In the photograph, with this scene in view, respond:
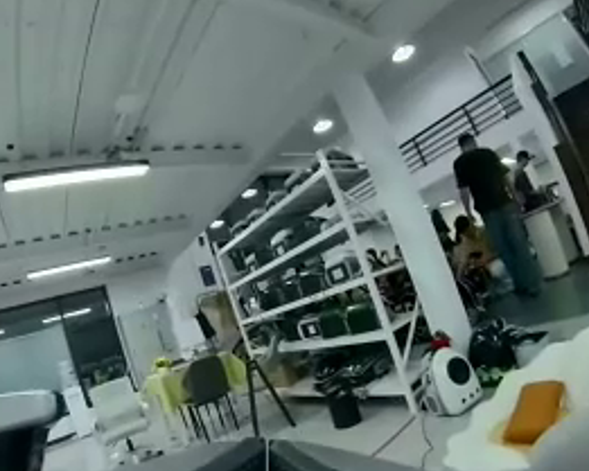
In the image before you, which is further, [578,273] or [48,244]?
[48,244]

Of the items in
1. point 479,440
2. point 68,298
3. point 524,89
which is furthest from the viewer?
point 68,298

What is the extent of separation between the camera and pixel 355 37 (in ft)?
7.964

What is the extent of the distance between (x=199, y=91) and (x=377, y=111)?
146.1 cm

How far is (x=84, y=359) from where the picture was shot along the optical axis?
4409 mm

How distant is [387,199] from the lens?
2.614 metres

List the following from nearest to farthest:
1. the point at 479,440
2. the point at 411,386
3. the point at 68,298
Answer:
the point at 479,440
the point at 411,386
the point at 68,298

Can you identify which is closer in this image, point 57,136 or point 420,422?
point 420,422

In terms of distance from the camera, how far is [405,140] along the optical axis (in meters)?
8.455

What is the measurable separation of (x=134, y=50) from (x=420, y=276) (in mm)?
2525

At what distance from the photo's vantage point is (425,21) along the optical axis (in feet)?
7.549

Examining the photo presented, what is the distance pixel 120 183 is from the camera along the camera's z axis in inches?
137.20

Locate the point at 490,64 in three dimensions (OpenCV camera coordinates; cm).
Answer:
(452.6, -401.1, 705.7)

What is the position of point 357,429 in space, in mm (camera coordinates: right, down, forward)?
(465, 1361, 2176)

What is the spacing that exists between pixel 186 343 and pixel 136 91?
367.5 centimetres

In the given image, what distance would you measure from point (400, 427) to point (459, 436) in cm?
81.7

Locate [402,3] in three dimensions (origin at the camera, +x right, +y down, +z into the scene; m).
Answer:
(0.817, -1.742, 2.294)

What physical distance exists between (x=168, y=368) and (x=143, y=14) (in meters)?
2.925

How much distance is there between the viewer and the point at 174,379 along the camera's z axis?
290.8cm

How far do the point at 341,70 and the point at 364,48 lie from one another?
271mm

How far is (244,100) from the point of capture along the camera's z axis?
2.998 metres

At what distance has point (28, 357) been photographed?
4.080 m

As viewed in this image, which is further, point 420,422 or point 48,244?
point 48,244
